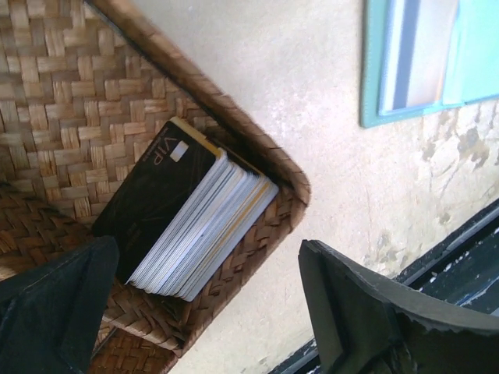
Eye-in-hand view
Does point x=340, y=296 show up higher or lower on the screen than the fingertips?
lower
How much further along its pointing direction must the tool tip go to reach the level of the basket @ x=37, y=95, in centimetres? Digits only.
7.8
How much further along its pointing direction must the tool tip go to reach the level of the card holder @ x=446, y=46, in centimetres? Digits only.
16.6
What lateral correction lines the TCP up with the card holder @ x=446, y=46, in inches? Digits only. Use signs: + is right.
6.9
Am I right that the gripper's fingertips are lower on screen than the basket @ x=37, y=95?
yes
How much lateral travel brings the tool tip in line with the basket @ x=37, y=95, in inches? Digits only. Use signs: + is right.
-3.7
